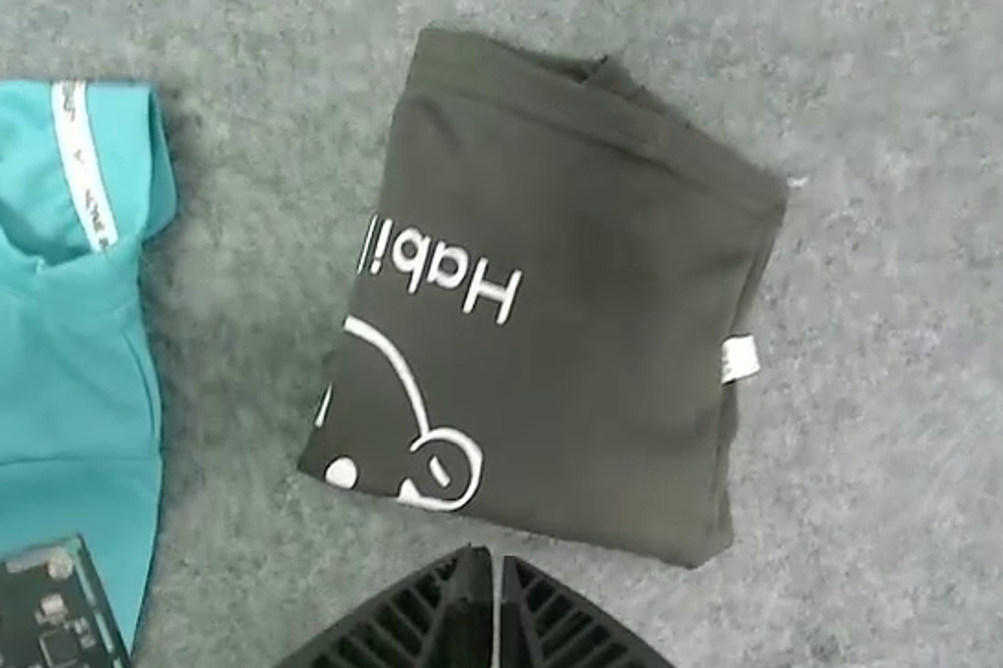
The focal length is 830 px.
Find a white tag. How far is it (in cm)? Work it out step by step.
Pixel: (70, 96)
Edges: (64, 81), (101, 248)
Span in the image = √((101 − 64)² + (248 − 81)²) = 171 px
True span ≈ 5.4 cm
Depth = focal length × true span ÷ span in the image = 830 × 5.4 ÷ 171 = 26.2 cm
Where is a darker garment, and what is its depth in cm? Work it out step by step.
Pixel: (569, 245)
Edges: (510, 524), (611, 60)
Span in the image = √((611 − 510)² + (524 − 60)²) = 475 px
True span ≈ 17.3 cm
Depth = focal length × true span ÷ span in the image = 830 × 17.3 ÷ 475 = 30.2 cm
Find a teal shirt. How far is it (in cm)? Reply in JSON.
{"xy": [57, 181], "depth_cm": 25.9}
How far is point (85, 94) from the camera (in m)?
0.261
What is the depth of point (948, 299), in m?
0.372
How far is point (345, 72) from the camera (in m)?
0.302
